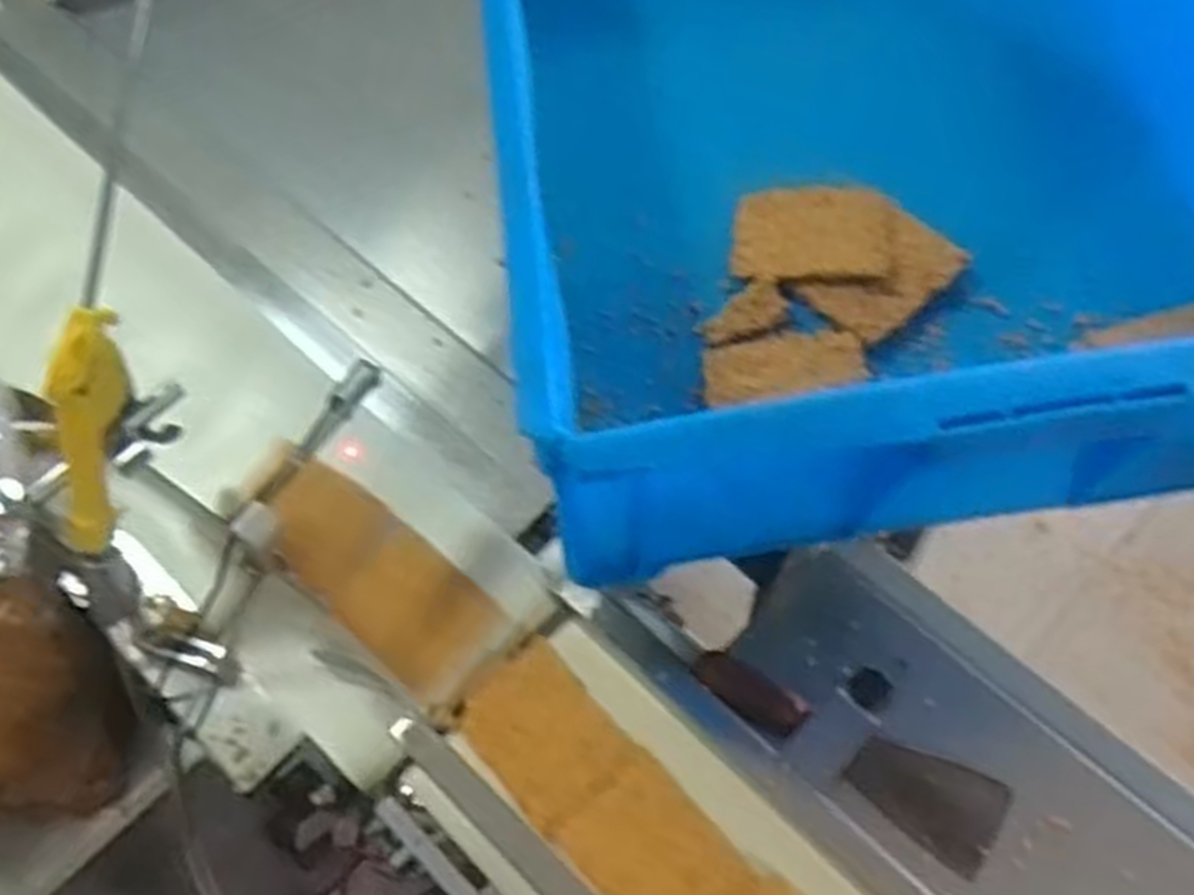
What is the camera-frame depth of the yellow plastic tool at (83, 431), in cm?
62.0
